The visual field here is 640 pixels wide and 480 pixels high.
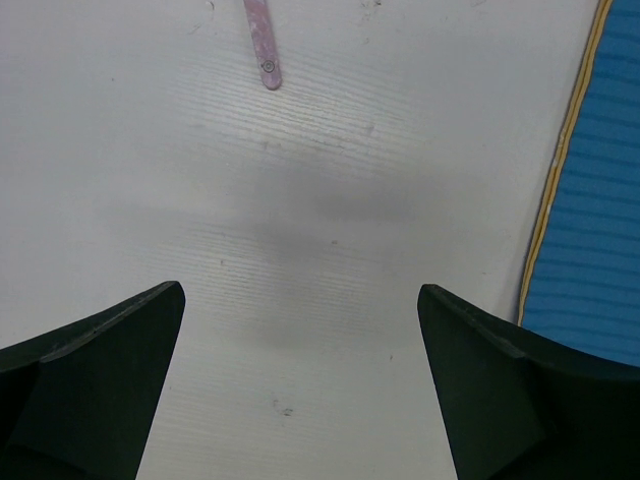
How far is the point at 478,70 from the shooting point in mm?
239

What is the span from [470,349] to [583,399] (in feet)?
0.14

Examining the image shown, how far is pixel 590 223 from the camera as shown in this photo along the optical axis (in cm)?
25.6

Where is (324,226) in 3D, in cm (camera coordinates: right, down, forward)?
(0.3, -0.9, 25.6)

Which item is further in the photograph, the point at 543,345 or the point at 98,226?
the point at 98,226

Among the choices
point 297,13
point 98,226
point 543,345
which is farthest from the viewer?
point 98,226

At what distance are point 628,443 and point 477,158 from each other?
0.22 meters

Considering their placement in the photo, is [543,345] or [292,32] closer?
[543,345]

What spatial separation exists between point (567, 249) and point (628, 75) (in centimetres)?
10.8

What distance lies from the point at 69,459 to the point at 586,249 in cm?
29.2

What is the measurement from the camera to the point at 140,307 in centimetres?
11.3

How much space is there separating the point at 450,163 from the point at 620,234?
0.12 m

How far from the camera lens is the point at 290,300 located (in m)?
0.27

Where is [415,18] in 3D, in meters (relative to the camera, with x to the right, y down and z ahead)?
(0.056, -0.129, 0.233)

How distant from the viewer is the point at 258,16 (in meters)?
0.22

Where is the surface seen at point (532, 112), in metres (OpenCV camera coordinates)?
(0.131, -0.079, 0.246)

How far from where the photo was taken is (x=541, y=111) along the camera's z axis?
24.6cm

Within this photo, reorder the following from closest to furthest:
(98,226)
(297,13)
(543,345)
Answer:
(543,345) < (297,13) < (98,226)

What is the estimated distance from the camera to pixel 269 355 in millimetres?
274

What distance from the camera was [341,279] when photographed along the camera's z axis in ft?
0.86

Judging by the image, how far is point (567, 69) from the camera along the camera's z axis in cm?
24.1

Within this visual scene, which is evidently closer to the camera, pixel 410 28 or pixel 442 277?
pixel 410 28

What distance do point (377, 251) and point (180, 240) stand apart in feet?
0.42
